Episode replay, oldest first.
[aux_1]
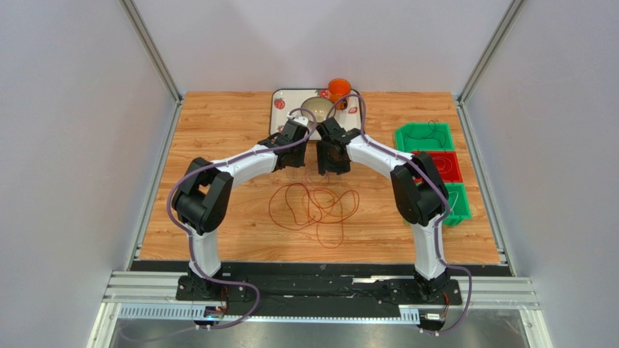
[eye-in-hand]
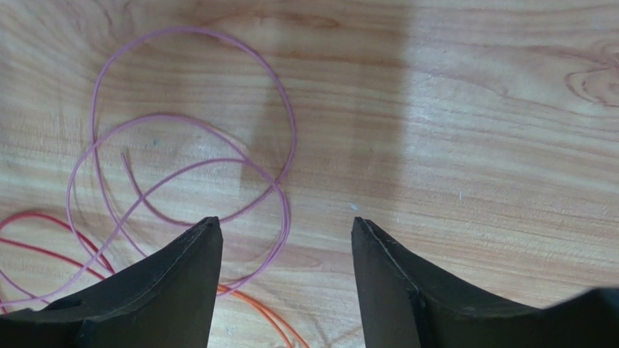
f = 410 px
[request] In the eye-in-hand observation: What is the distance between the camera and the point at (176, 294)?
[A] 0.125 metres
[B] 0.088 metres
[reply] [B] 0.088 metres
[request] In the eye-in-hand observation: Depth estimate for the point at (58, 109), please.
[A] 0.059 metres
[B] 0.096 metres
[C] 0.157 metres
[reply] [C] 0.157 metres
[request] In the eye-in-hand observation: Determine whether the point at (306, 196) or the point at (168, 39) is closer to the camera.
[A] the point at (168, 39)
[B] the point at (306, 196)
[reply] [A] the point at (168, 39)
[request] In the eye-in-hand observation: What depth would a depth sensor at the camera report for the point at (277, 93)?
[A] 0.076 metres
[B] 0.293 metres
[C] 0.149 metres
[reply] [C] 0.149 metres
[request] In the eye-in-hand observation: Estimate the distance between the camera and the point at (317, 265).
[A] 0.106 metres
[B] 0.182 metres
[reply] [B] 0.182 metres
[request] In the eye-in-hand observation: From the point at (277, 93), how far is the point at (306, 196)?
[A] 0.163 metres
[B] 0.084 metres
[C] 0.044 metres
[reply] [C] 0.044 metres
